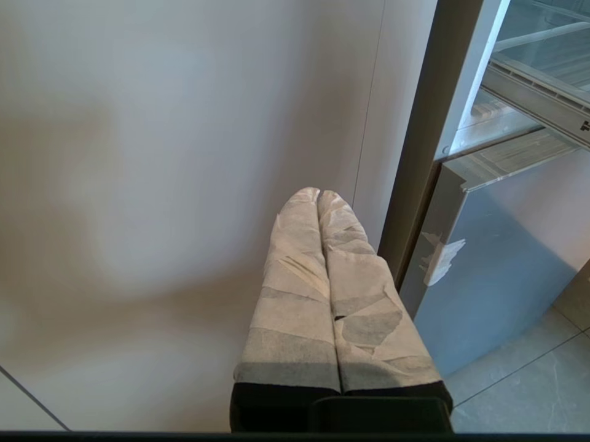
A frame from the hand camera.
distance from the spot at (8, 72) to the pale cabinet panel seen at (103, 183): 11.0 centimeters
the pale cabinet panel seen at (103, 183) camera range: 34.7 centimeters
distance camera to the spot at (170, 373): 59.4 centimeters
